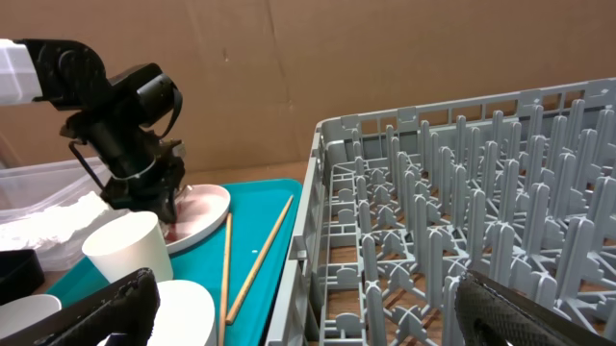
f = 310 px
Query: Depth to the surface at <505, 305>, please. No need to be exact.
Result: ~7cm.
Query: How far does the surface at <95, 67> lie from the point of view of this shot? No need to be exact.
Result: ~33cm.
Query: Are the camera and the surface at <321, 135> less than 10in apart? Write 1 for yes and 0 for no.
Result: 0
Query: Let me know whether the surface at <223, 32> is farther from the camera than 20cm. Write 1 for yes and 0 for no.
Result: 1
